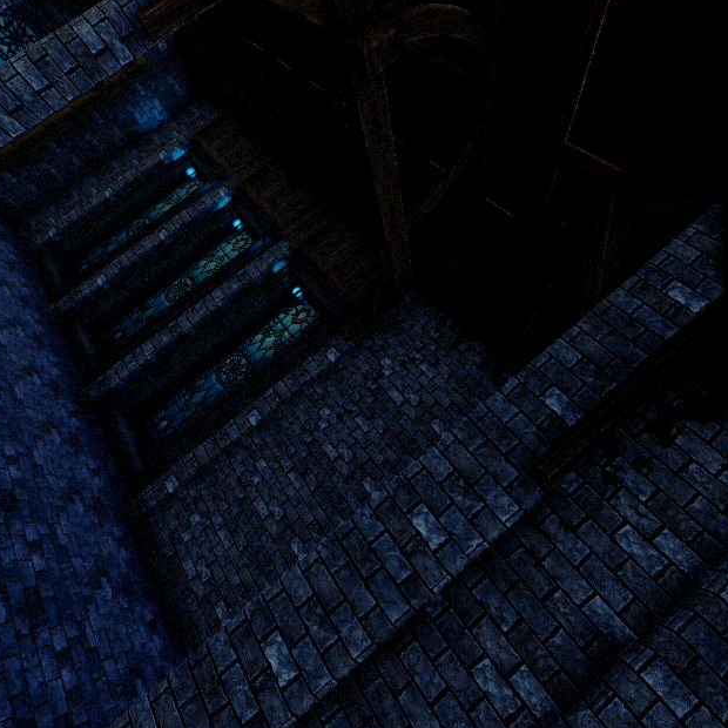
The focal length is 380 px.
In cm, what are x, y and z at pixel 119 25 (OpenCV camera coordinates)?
(-299, -414, 457)

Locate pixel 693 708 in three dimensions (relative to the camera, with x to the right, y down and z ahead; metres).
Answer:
(2.02, 2.11, 2.31)

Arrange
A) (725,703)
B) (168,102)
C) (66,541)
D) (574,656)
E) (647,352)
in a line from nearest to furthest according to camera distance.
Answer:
(725,703) → (574,656) → (647,352) → (66,541) → (168,102)

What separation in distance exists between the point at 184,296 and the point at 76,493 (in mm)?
4702

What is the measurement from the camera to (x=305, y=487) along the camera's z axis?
6.61 metres

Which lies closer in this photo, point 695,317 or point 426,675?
point 695,317

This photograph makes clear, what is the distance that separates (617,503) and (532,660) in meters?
1.36

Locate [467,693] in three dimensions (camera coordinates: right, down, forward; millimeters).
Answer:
(767, 2427, 2778)

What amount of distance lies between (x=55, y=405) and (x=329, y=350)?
5548 mm

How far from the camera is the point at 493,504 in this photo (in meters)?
2.96

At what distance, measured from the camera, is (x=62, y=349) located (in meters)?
9.09

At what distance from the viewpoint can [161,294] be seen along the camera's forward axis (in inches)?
383

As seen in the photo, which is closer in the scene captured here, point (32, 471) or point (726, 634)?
point (726, 634)

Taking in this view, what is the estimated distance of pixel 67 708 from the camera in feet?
13.7

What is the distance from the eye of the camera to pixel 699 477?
299 cm

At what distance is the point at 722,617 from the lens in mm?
2439

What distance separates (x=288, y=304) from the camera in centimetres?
878

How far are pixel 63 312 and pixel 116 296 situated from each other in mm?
1340

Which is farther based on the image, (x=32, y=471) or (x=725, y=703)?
(x=32, y=471)

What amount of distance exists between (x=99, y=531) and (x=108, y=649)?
6.18 feet

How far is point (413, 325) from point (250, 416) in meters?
3.64

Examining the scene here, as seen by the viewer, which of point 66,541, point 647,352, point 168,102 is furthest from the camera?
point 168,102

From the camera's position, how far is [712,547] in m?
2.81
